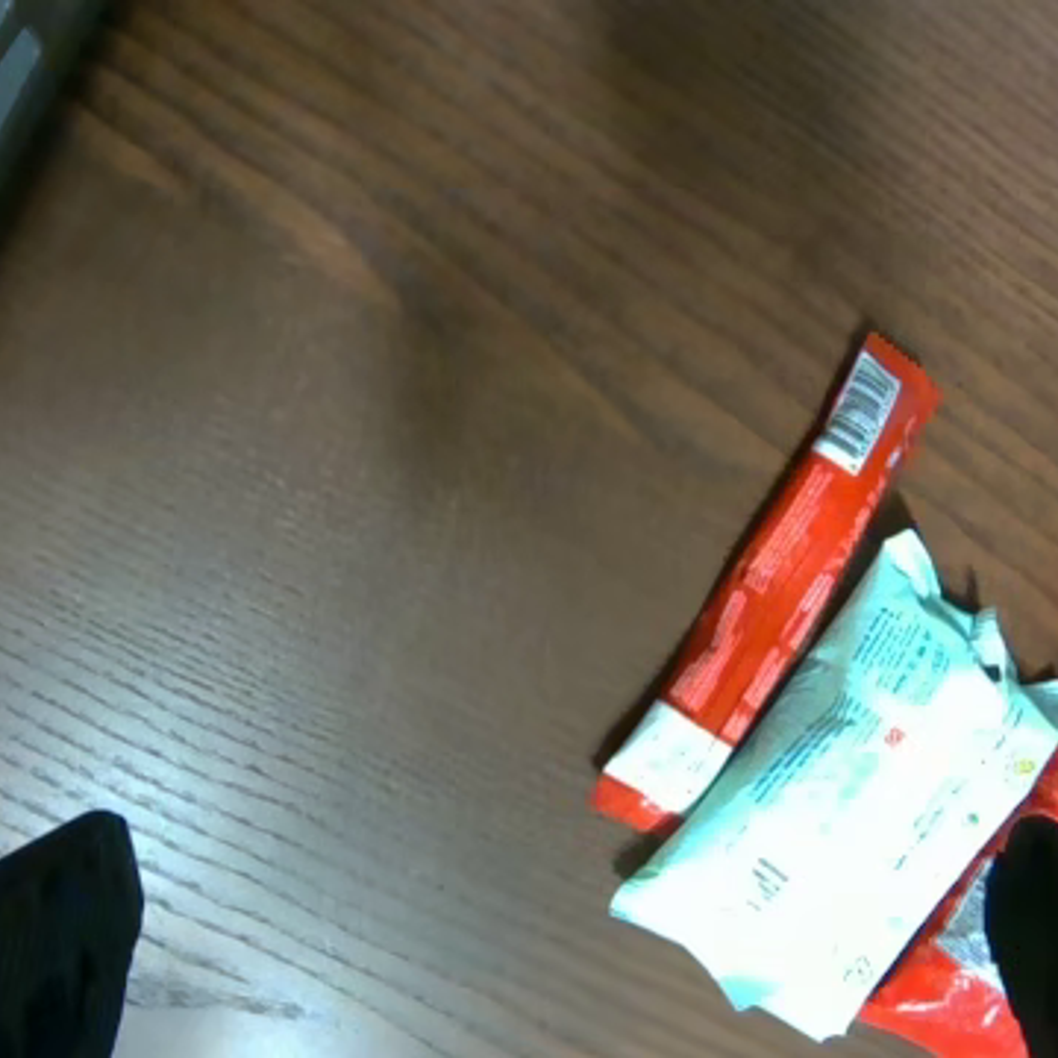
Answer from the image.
Would the red snack pouch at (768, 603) sit on the right once the photo is rotated through 180 degrees?
No.
In a horizontally flipped print of this photo, which half, left or right, should you tell a friend to check for the red snack pouch?
Left.
